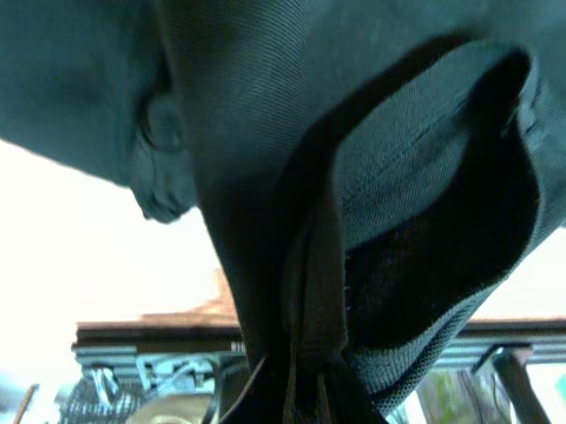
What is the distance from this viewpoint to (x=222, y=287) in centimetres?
31.0

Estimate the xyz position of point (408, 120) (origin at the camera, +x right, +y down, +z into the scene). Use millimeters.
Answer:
(63, -46, 187)

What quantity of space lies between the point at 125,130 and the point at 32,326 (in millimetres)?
232

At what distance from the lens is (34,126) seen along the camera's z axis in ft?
0.668

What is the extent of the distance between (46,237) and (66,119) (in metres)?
0.106

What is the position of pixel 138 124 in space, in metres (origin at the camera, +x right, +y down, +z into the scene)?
(-0.071, -0.044, 0.195)

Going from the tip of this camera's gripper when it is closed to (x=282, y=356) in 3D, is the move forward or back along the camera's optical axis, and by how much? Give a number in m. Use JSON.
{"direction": "back", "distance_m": 0.019}

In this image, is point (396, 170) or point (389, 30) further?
point (396, 170)

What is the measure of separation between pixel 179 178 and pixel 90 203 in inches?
3.04

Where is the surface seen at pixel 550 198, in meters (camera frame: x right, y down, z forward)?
(0.164, -0.008, 0.224)

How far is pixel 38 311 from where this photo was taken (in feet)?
1.049

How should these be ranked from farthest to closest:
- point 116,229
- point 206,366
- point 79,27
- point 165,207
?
point 206,366, point 116,229, point 165,207, point 79,27

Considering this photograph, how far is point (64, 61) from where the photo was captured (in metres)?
0.178

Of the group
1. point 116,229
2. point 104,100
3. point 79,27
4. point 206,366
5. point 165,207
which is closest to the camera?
point 79,27

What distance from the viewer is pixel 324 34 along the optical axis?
0.166 m

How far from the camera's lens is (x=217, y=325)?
343mm

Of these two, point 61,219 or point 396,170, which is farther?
point 61,219

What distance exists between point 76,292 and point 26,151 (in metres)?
0.128

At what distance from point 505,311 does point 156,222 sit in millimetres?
325

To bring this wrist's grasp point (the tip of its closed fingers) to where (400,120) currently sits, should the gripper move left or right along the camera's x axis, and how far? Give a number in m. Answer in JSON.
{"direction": "right", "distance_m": 0.053}

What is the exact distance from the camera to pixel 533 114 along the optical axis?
0.197 metres

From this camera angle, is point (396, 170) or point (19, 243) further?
point (19, 243)

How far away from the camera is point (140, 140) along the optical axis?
20.0 cm

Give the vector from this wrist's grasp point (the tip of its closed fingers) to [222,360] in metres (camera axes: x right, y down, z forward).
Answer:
(-0.056, 0.090, 0.227)

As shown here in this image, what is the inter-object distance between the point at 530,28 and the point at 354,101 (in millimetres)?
90

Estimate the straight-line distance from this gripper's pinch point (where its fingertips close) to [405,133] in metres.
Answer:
0.132

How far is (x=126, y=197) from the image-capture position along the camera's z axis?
0.246 meters
